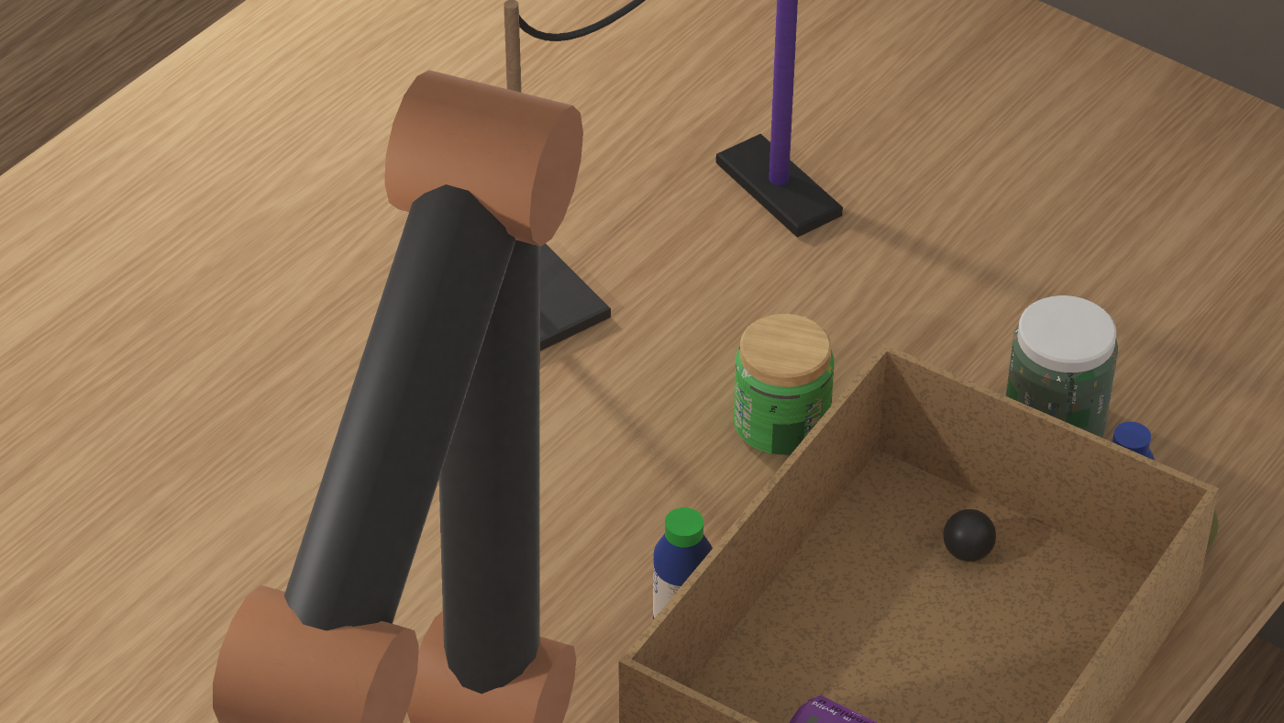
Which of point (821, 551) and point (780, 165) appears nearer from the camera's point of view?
point (821, 551)

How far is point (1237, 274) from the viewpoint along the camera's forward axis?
2.70 metres

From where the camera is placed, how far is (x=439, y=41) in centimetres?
293.3

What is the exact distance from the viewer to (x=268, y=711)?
1767mm

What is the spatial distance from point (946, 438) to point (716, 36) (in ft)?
2.04

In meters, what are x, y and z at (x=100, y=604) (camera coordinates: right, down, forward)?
(-0.436, 0.195, 2.419)

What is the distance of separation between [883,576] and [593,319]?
1.241ft

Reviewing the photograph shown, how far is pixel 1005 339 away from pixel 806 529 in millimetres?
303

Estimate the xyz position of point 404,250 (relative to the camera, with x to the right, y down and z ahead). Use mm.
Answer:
(-143, -66, 1809)

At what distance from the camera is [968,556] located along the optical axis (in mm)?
2429

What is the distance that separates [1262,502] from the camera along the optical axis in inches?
98.52

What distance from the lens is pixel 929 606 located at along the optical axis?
2.42 m

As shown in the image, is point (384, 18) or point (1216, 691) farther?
point (1216, 691)

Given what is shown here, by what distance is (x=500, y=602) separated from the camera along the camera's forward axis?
2049 mm

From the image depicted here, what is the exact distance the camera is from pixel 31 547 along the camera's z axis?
2.46m

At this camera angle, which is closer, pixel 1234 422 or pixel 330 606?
pixel 330 606

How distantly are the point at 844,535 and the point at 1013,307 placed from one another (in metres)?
0.32
